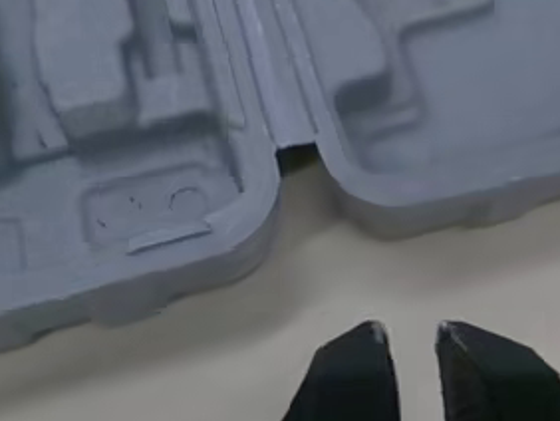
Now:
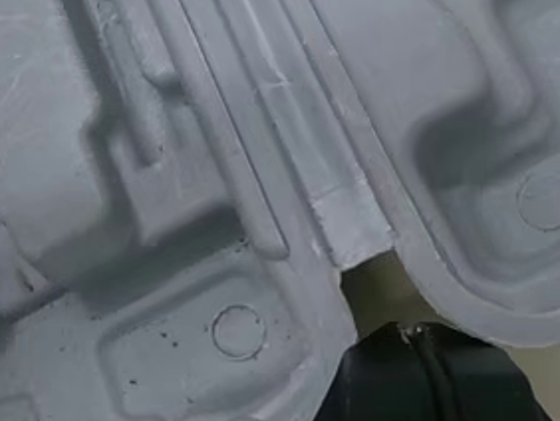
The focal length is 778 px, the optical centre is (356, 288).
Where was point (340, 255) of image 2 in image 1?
moved
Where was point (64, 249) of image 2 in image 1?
moved
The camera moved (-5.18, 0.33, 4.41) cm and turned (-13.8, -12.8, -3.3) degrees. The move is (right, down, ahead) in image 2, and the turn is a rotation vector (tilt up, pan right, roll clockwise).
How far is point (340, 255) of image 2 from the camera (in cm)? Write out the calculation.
Same point in image 1: it moved, so can't triangulate
Estimated depth ~ 9.3 cm
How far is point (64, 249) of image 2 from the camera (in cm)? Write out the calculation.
Same point in image 1: it moved, so can't triangulate
Estimated depth ~ 10.8 cm
